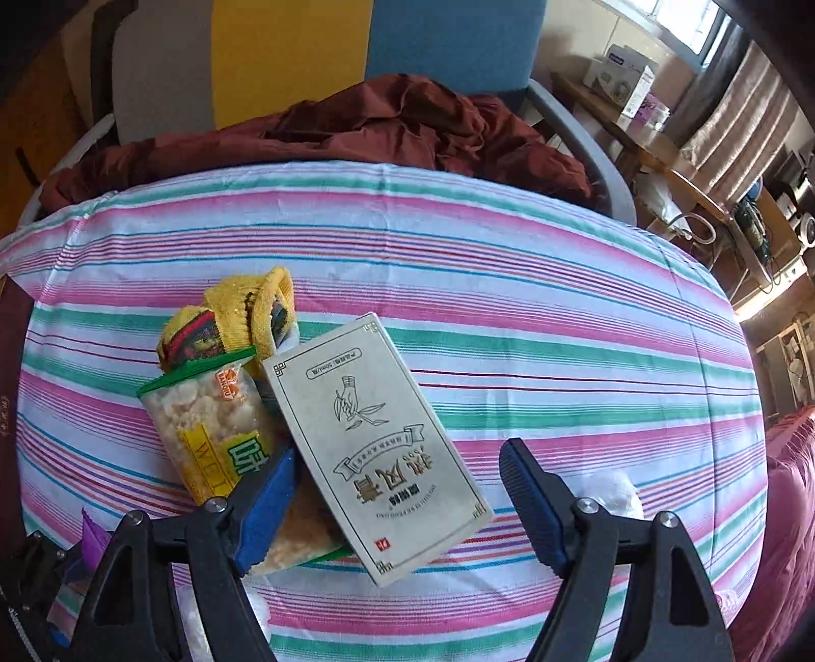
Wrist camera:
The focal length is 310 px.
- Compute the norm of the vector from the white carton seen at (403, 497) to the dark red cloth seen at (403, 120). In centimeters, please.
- roughly 42.8 cm
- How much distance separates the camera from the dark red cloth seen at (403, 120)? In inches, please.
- roughly 13.0 in
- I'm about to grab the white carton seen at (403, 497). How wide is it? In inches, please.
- roughly 2.0 in
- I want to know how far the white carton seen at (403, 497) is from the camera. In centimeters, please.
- roughly 10.3 cm
